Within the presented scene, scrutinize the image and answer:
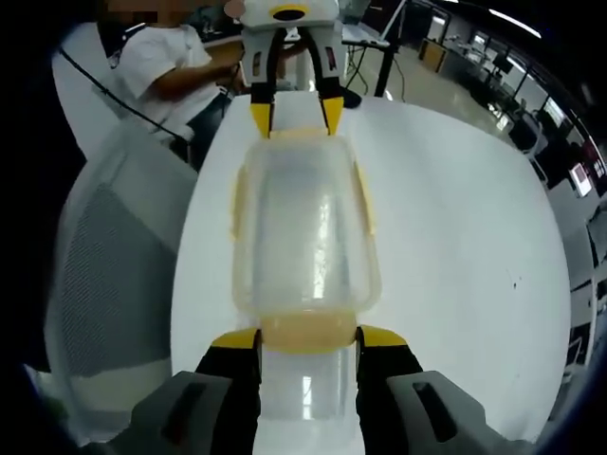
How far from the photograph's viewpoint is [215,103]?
20.83 inches

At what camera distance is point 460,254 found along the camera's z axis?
0.810 feet

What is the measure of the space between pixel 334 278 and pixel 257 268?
0.278ft

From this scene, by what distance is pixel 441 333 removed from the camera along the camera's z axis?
202mm

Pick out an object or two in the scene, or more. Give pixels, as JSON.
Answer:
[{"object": "seated person", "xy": [175, 62]}]

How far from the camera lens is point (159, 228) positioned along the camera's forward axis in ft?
0.79

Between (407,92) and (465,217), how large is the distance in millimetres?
2626

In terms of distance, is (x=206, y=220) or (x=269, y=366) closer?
(x=269, y=366)

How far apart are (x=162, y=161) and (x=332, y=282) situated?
30.1cm

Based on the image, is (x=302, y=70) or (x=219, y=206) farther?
(x=302, y=70)

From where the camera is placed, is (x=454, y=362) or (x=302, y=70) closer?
(x=454, y=362)

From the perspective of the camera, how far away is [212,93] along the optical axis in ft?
1.75

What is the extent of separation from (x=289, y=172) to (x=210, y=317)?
199mm

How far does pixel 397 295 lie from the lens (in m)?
0.23

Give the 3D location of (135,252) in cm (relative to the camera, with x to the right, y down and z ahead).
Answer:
(-23.2, 2.6, 19.7)

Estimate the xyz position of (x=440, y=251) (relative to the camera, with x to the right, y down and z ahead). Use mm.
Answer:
(197, 27, 249)

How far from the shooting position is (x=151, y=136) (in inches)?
8.37

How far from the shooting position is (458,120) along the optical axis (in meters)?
0.42
